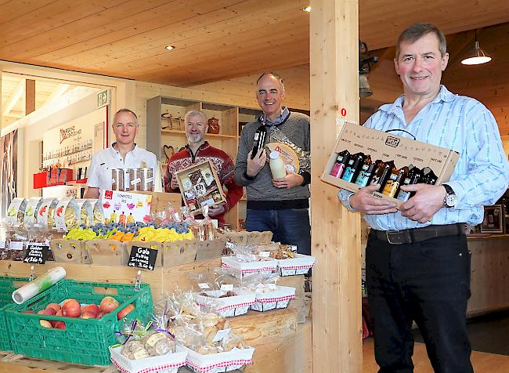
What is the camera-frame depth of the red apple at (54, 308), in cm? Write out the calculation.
Opposite edges: (45, 308), (61, 308)
Real span parallel to the image plane ~ 6.5 cm
Apparent span = 61 - 45 = 16 px
Focal length ~ 550 px
Depth = focal length * real span / apparent span = 550 * 6.5 / 16 = 223.4 cm
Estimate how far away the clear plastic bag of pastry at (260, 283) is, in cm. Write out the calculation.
Opposite edges: (240, 283), (276, 282)
Real span parallel to the image plane ~ 16.6 cm
Apparent span = sqrt((276 - 240)**2 + (283 - 282)**2) = 36 px
Depth = focal length * real span / apparent span = 550 * 16.6 / 36 = 253.6 cm
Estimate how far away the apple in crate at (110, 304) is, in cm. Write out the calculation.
Opposite edges: (100, 311), (116, 299)
Real span parallel to the image plane ~ 7.6 cm
Apparent span = sqrt((116 - 100)**2 + (311 - 299)**2) = 20 px
Depth = focal length * real span / apparent span = 550 * 7.6 / 20 = 209.0 cm
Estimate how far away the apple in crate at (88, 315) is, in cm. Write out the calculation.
Opposite edges: (80, 316), (95, 316)
Real span parallel to the image plane ~ 5.7 cm
Apparent span = 95 - 80 = 15 px
Depth = focal length * real span / apparent span = 550 * 5.7 / 15 = 209.0 cm
